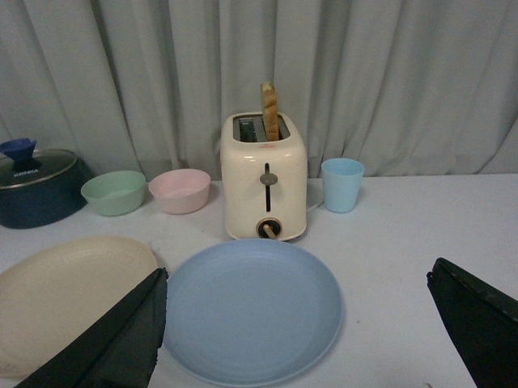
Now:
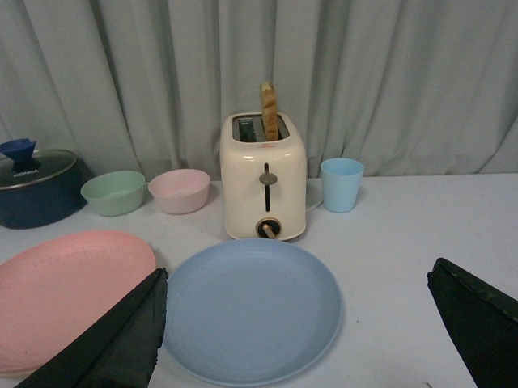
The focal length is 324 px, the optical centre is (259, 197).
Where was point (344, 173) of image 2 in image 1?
[344, 173]
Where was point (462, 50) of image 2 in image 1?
[463, 50]
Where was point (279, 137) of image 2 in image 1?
[280, 137]
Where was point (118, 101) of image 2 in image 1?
[118, 101]
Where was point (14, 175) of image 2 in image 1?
[15, 174]
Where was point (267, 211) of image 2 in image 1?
[268, 211]
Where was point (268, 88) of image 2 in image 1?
[269, 88]
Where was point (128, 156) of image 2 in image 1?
[128, 156]
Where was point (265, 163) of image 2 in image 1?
[266, 163]
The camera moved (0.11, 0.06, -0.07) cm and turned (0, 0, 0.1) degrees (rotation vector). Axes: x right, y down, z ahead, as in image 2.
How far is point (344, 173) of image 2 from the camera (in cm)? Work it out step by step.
Match in image 1: (344, 173)
Lens distortion: small
Without the rotation = (344, 173) rotated by (0, 0, -0.1) degrees = (344, 173)
Parallax in x = 344 − 344 = 0 px, too small to triangulate
Depth by eye ≈ 61.5 cm
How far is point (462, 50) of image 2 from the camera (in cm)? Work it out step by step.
Match in image 1: (463, 50)
Lens distortion: small
Without the rotation = (463, 50) rotated by (0, 0, -0.1) degrees = (463, 50)
Parallax in x = 463 − 462 = 1 px, too small to triangulate
Depth by eye ≈ 56.3 cm
